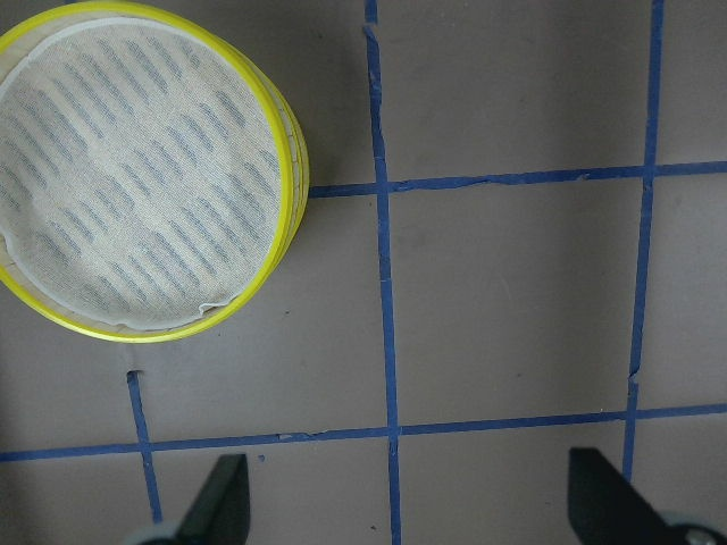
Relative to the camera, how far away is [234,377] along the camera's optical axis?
50.6 centimetres

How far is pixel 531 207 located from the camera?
0.472 m

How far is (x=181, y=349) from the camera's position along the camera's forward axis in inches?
19.61

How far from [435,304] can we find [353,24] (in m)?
0.253

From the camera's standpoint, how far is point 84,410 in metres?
0.512

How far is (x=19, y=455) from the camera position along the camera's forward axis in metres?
0.523

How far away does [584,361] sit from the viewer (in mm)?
509

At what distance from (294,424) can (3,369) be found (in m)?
0.281

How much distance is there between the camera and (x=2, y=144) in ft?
1.185

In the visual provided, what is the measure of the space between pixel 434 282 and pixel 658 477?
318 millimetres

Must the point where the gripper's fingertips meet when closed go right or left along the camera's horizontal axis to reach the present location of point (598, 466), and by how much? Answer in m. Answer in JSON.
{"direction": "right", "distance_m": 0.046}

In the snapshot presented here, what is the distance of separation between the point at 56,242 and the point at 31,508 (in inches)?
12.99

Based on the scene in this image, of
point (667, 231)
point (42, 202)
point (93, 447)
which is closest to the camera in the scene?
point (42, 202)

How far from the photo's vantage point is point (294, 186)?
35.4 centimetres

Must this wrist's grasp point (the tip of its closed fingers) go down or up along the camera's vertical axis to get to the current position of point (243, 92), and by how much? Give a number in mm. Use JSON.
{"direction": "up", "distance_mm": 179}

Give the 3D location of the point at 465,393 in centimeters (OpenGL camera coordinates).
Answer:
(9.7, -11.8, -51.5)

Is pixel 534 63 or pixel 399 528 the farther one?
pixel 399 528

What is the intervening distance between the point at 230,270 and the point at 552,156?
29.1 centimetres

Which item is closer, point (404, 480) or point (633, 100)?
point (633, 100)

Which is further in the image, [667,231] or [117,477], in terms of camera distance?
[117,477]

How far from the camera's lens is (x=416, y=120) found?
1.484 feet

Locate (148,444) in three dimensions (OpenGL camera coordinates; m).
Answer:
(-0.215, -0.170, -0.522)

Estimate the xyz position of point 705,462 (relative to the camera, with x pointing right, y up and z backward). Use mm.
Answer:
(349, -196, -539)

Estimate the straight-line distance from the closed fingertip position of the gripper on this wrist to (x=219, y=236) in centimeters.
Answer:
26.6

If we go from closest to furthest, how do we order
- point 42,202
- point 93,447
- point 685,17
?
point 42,202 < point 685,17 < point 93,447

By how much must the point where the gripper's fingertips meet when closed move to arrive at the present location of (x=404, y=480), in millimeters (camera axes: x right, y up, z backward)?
(28, -154, -377)

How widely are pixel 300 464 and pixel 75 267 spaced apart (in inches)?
11.24
